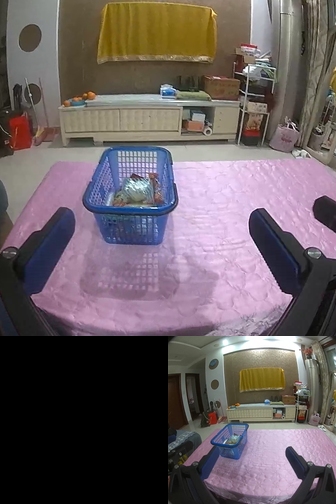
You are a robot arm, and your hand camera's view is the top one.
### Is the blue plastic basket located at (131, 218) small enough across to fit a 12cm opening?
no

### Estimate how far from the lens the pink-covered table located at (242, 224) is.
approx. 46.1cm

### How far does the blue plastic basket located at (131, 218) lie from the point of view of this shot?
approx. 35.1cm

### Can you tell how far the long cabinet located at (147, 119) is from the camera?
approx. 179.4cm

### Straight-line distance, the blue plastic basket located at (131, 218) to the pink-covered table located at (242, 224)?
approx. 28.6cm

